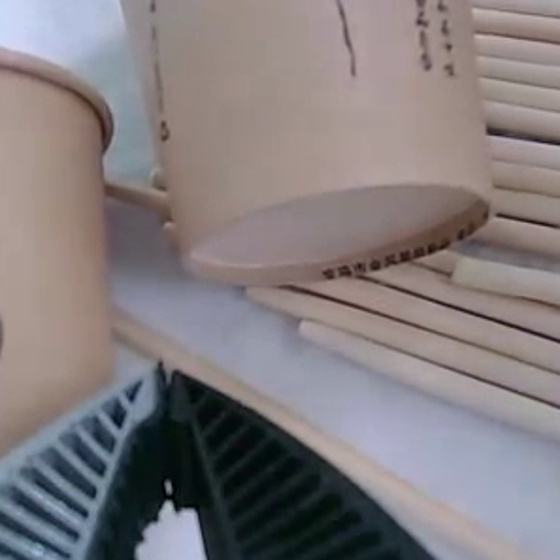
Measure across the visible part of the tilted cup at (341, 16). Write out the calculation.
True size: about 5.2 cm
Edges: (131, 35), (467, 5)
Apparent size = sqrt((467 - 131)^2 + (35 - 5)^2) = 337 px
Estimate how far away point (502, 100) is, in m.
0.169
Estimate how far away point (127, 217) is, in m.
0.175
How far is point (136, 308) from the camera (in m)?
0.166
